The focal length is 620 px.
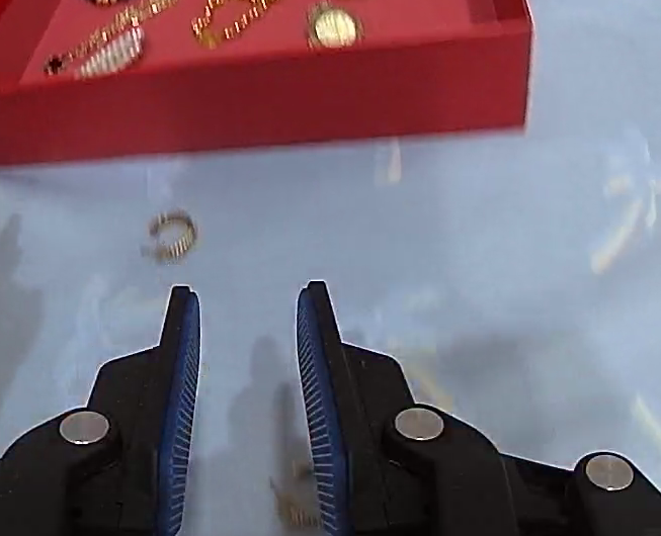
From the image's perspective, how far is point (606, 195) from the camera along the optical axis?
0.19m

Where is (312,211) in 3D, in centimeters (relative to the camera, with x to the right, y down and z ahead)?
(-0.6, -1.9, 21.1)

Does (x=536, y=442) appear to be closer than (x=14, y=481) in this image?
No

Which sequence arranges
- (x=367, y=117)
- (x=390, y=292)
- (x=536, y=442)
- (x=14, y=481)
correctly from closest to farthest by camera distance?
(x=14, y=481), (x=536, y=442), (x=390, y=292), (x=367, y=117)

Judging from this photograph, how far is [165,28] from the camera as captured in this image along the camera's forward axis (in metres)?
0.28

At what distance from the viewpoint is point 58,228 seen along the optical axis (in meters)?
0.23

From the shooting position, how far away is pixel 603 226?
0.612ft

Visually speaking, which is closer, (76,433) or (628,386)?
(76,433)

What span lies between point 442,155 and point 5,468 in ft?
0.58

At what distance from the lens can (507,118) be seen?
208mm

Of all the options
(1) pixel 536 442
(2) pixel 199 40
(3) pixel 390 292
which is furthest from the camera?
(2) pixel 199 40

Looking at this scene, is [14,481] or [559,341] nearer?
[14,481]

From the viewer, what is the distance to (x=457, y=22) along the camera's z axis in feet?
0.80

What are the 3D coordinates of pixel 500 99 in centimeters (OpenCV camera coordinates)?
(5.8, -5.4, 20.0)

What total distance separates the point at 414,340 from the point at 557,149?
0.281 ft

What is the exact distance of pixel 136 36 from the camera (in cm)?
26.2

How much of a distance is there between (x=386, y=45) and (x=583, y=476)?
0.14 metres

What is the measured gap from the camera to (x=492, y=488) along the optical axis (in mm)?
73

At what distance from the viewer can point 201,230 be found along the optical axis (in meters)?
0.21

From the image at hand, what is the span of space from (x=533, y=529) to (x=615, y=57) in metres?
0.21

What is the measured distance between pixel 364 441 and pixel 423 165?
14.4 centimetres

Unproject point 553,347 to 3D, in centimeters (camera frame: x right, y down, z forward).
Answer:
(6.3, 2.4, 17.0)

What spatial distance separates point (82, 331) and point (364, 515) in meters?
0.15
